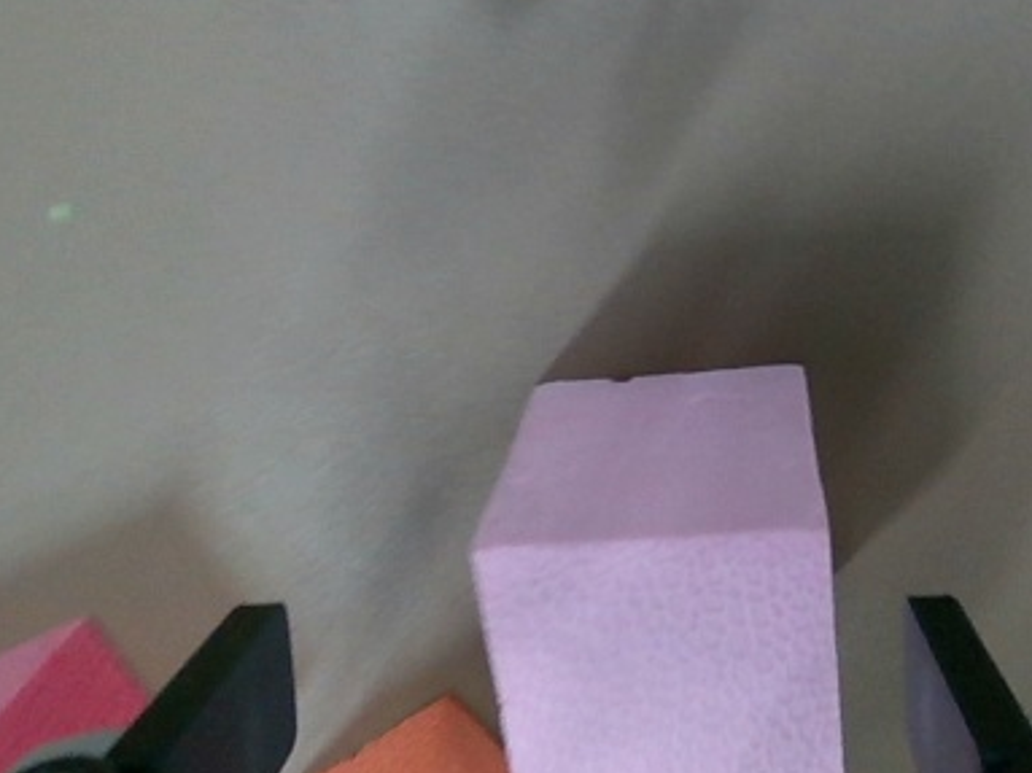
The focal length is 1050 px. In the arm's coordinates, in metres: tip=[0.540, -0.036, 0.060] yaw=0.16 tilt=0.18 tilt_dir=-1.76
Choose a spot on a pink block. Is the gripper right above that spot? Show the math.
Pink block: at (653, 537)
Where the gripper would land: (609, 566)
Gap right in the image ≈ 0.008 m
Gap up in the image ≈ 0.006 m
Image right, in the arm's axes = (cos(yaw), sin(yaw)) = (cos(0.16), sin(0.16)) = (0.987, 0.159)
Image up, in the arm's axes = (-sin(yaw), cos(yaw)) = (-0.159, 0.987)
Move = gap right × image right + gap up × image up = 0.008 × (0.987, 0.159) + 0.006 × (-0.159, 0.987) = (0.007, 0.007) m
New position = tip + move = (0.540, -0.036) + (0.007, 0.007) = (0.547, -0.029) m
Distance to move = √(0.007² + 0.007²) = 0.010 m
Lined up (within 0.02 m)? 0.010 < 0.02, so yes
